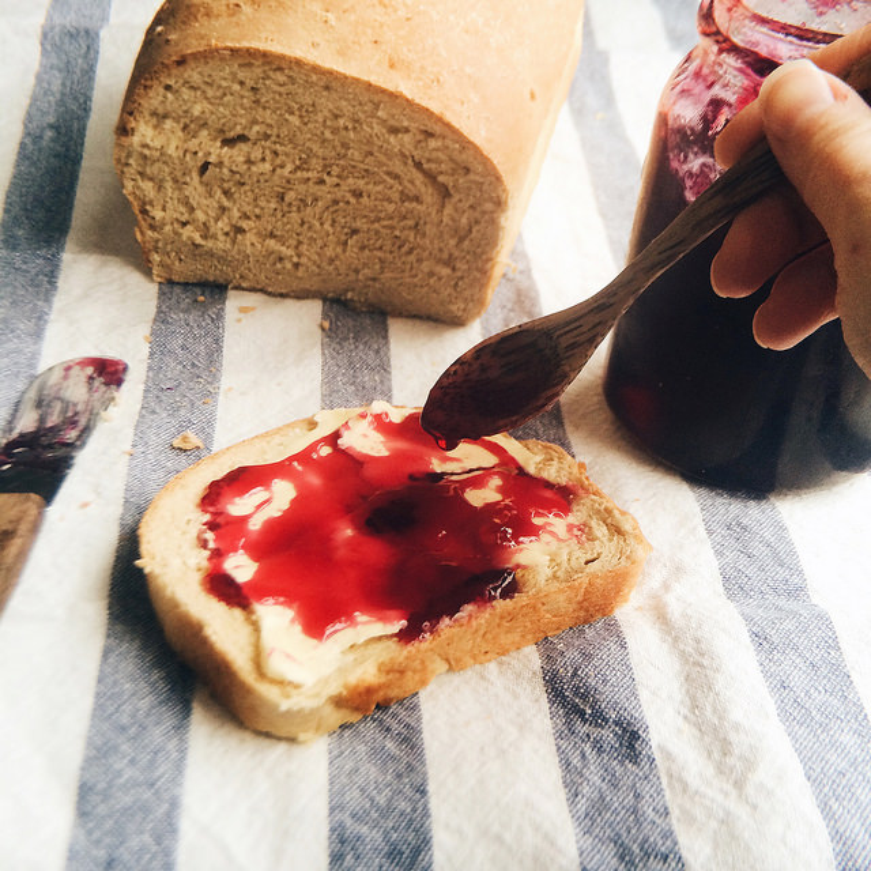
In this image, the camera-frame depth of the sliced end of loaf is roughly 39.4 centimetres.
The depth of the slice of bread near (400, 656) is 30.3 centimetres.
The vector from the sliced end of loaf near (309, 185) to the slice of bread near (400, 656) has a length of 15.8 centimetres.
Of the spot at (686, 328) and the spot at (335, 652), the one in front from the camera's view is the spot at (335, 652).
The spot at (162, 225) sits 40.4 centimetres from the camera.
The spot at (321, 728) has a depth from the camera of 30.2 centimetres.
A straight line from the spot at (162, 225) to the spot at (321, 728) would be 17.6 centimetres long.
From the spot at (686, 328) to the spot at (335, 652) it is 12.6 centimetres.
